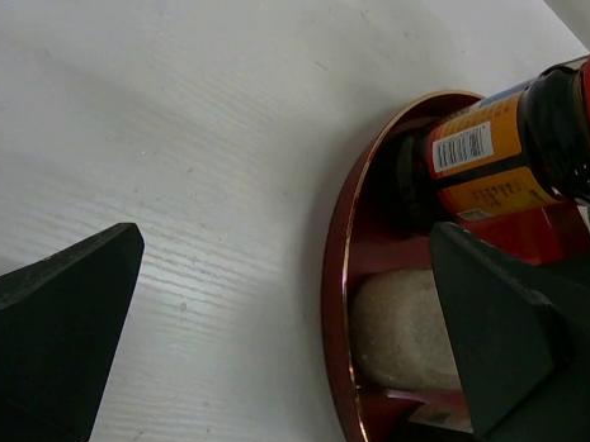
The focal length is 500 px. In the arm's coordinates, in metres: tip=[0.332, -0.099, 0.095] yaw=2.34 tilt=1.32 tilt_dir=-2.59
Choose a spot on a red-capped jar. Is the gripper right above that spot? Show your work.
Red-capped jar: pixel (577, 134)
Going straight down, the gripper lands at: (164, 272)
Offset right in the image ≈ 0.119 m
Offset up in the image ≈ 0.051 m
Image right, in the arm's axes = (cos(yaw), sin(yaw)) = (cos(2.34), sin(2.34)) = (-0.696, 0.718)
Image up, in the arm's axes = (-sin(yaw), cos(yaw)) = (-0.718, -0.696)
Move = offset right * image right + offset up * image up = 0.119 * (-0.696, 0.718) + 0.051 * (-0.718, -0.696) = (-0.119, 0.050) m
New position = tip + move = (0.332, -0.099) + (-0.119, 0.050) = (0.213, -0.049) m
Length of the move = sqrt((-0.119)^2 + 0.050^2) = 0.129 m
Lined up (within 0.02 m)? 0.129 >= 0.02, so no
